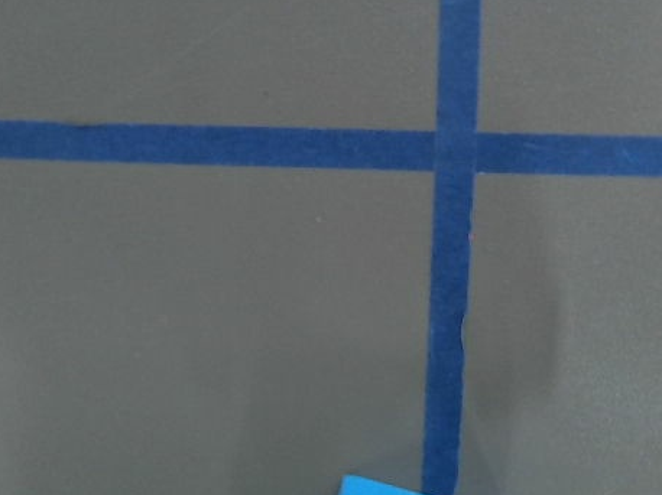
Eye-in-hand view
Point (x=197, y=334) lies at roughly 18.2 cm from the camera.
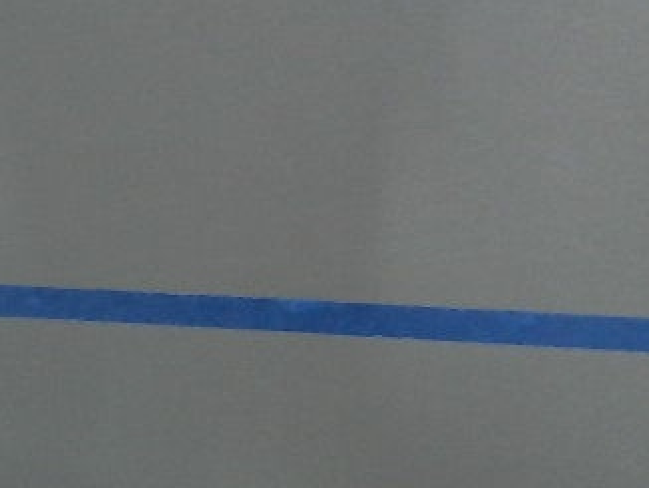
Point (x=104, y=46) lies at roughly 27.7 cm from the camera.
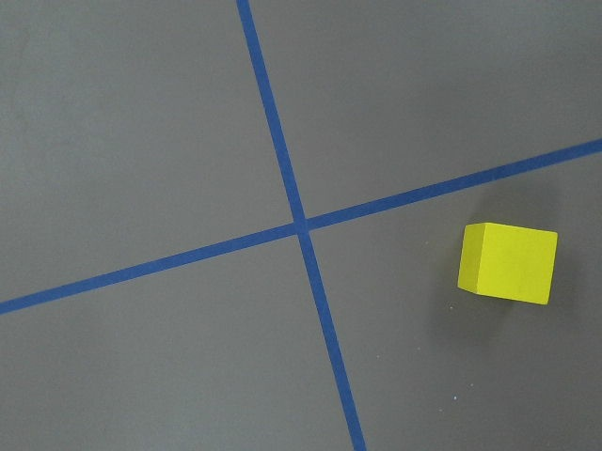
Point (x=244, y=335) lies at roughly 36.5 cm from the camera.
